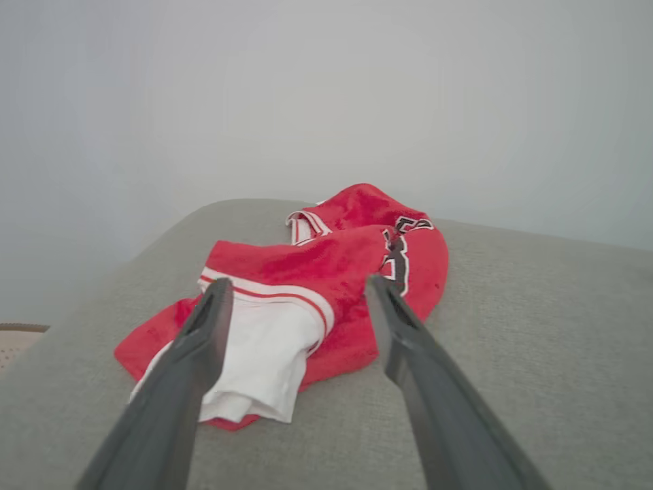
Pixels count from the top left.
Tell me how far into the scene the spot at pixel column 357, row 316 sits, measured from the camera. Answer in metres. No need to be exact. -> 0.27
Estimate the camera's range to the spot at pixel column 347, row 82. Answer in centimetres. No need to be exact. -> 53
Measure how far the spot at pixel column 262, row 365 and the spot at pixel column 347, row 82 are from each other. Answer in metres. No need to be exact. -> 0.47
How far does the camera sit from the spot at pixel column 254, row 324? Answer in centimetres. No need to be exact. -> 24
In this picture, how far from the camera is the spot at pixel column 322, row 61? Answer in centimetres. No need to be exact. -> 52
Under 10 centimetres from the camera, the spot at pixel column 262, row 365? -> no
